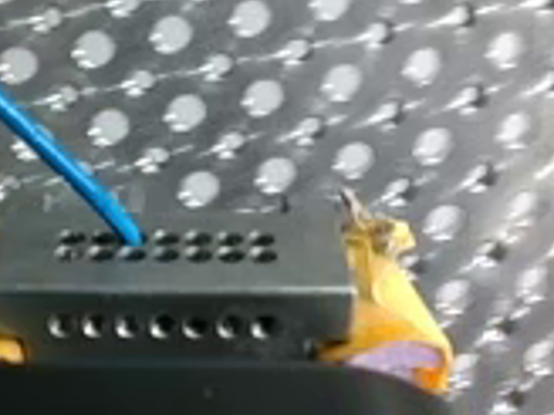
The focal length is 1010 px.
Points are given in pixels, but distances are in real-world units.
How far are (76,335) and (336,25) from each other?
0.506 ft

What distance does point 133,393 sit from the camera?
8.4 centimetres

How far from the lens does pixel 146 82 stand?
0.843 ft

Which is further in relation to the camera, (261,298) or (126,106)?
(126,106)

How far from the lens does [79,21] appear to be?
0.252m

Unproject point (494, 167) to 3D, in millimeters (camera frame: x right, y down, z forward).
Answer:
(54, -10, 262)

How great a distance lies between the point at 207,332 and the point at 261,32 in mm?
148

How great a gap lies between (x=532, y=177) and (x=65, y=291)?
175 millimetres

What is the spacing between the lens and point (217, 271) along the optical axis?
0.382 feet

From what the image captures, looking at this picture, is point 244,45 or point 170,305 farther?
point 244,45

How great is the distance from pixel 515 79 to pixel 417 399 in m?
0.182

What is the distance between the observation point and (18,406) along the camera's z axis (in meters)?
0.082

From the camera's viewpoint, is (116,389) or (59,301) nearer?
(116,389)

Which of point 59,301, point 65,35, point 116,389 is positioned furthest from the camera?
point 65,35

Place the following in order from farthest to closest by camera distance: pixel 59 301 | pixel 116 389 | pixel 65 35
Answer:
pixel 65 35 > pixel 59 301 > pixel 116 389

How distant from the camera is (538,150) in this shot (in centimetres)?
26.2

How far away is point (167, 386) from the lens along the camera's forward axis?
0.280 ft

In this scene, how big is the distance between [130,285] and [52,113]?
151mm

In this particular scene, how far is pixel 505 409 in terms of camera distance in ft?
0.909

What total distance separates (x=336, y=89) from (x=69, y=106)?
68mm

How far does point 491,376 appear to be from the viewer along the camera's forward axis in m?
0.275

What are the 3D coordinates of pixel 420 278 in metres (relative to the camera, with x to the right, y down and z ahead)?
(0.037, 0.018, 0.268)

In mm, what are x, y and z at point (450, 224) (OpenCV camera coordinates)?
(44, 4, 266)
